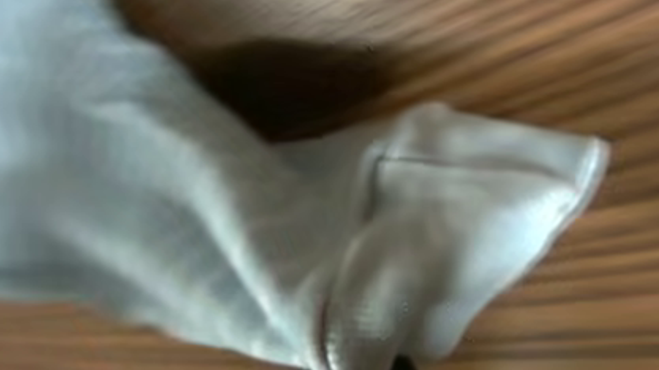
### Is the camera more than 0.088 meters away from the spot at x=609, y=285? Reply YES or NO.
YES

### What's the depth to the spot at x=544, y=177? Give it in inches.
5.0 inches

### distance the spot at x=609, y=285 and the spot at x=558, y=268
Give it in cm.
1.4 centimeters

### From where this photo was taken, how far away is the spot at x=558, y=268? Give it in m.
0.142 meters

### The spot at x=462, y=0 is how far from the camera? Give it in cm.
11.8 centimeters

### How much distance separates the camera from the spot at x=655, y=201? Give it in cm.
12.0 centimeters

